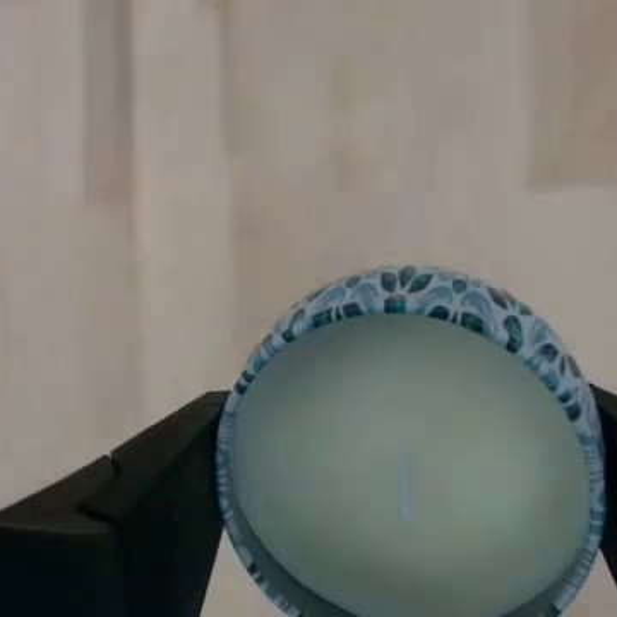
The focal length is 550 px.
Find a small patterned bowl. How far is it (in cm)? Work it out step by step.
Pixel: (467, 309)
Opposite edges: (218, 441), (600, 441)
Span in pixels = 600 − 218 = 382 px
Physical span ≈ 6.2 cm
Depth = focal length × physical span / span in pixels = 550 × 6.2 / 382 = 8.9 cm
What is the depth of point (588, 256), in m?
0.262
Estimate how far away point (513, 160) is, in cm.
26.1
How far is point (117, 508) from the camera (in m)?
0.060
